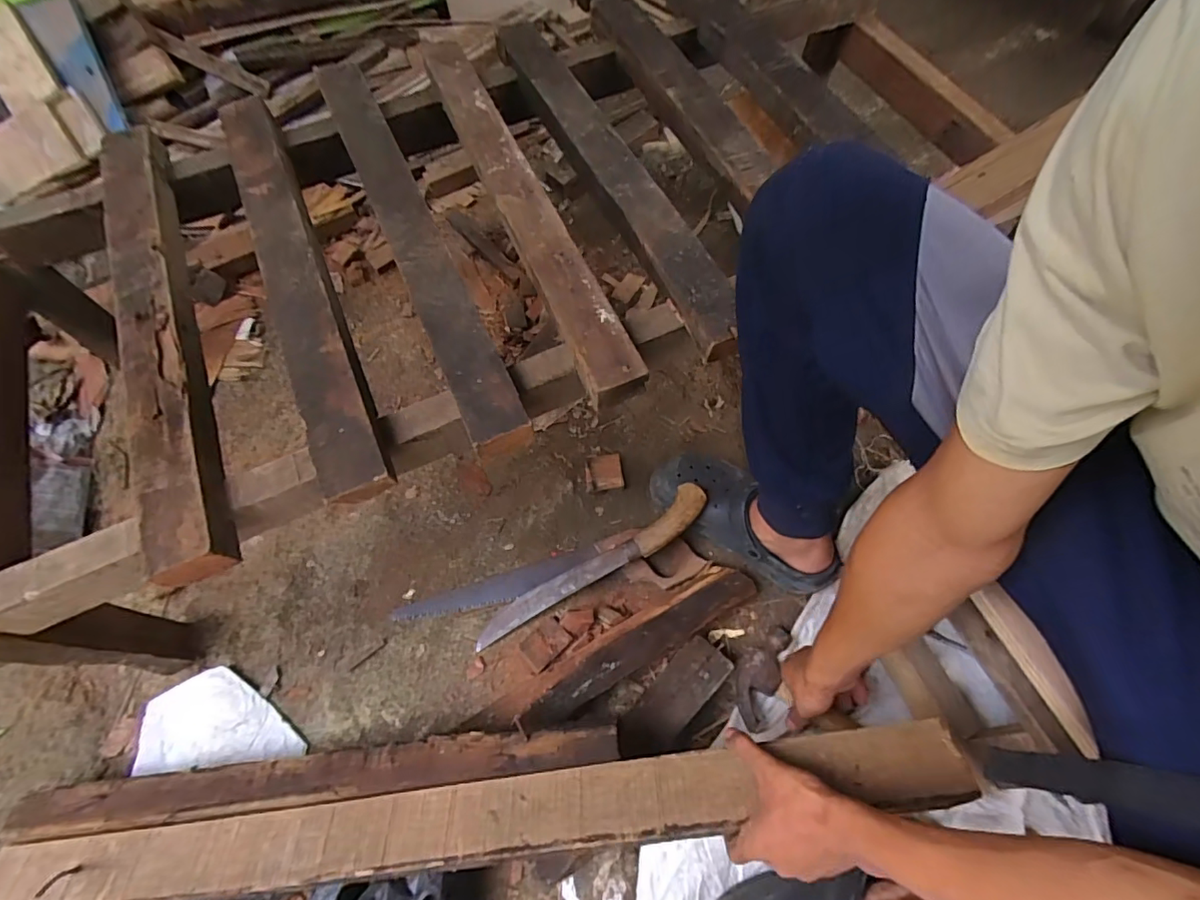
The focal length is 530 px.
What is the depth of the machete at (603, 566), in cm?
71.0
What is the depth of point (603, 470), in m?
0.794
